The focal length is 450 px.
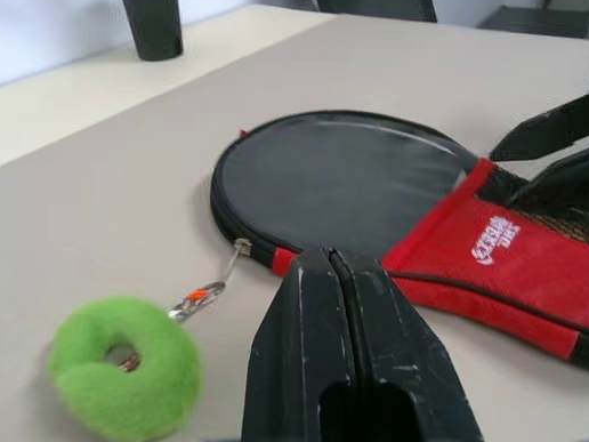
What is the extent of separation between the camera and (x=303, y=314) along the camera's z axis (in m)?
0.068

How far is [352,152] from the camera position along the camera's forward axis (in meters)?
0.331

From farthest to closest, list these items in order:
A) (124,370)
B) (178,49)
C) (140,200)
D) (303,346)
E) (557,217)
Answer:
(178,49), (140,200), (557,217), (124,370), (303,346)

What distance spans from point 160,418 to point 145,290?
0.090 metres

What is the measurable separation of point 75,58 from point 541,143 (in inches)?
23.62

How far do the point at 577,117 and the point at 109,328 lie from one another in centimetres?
29.5

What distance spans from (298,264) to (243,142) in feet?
0.940

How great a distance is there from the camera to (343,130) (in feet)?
1.207

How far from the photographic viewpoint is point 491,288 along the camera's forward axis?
21.3 cm

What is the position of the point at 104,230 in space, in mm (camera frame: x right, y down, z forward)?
(-126, 6, 299)

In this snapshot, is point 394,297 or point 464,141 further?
point 464,141

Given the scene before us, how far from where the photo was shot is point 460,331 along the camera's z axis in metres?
0.220

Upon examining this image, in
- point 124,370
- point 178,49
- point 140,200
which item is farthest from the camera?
point 178,49

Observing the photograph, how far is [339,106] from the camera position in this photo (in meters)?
0.452

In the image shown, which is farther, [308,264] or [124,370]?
[124,370]

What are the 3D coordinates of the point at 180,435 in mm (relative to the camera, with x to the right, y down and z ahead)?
(-45, 86, 180)

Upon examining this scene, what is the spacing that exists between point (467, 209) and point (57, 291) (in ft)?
0.784

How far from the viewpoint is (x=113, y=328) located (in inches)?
8.18

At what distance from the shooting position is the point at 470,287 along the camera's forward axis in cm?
21.5

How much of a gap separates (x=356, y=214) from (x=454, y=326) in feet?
0.259

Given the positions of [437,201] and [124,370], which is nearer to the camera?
[124,370]

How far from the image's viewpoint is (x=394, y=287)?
0.252 feet

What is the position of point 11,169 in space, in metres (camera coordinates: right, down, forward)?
(-0.239, -0.043, 0.380)
